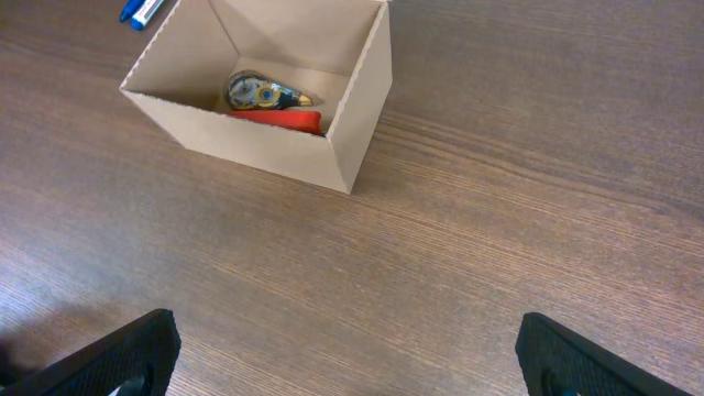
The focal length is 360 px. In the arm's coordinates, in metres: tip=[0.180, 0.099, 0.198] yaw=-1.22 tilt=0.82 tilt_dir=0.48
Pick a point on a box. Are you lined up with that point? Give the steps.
Box: pixel (314, 43)
Going straight down, the gripper lands at: (385, 336)
Offset right in the image ≈ -0.060 m
Offset up in the image ≈ 0.273 m
Image right, in the arm's axes = (cos(yaw), sin(yaw)) = (cos(-1.22), sin(-1.22)) = (0.344, -0.939)
Image up, in the arm's axes = (-sin(yaw), cos(yaw)) = (0.939, 0.344)
Move = offset right × image right + offset up × image up = -0.060 × (0.344, -0.939) + 0.273 × (0.939, 0.344) = (0.236, 0.150) m
New position = tip + move = (0.180, 0.099) + (0.236, 0.150) = (0.416, 0.249) m
Length of the move = √(0.236² + 0.150²) = 0.280 m
Lined up (within 0.02 m)? 0.280 ≥ 0.02, so no
